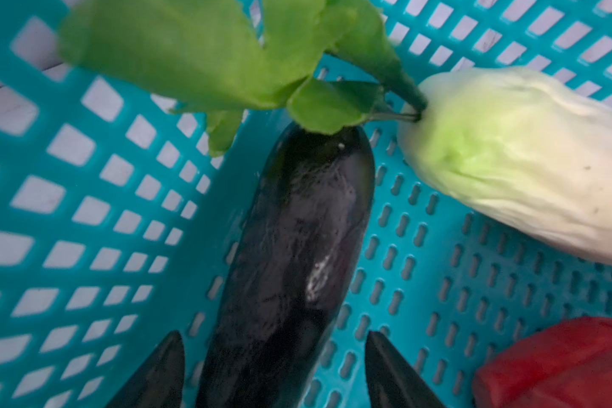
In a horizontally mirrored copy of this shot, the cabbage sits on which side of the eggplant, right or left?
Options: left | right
left

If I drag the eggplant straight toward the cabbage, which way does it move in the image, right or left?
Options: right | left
right

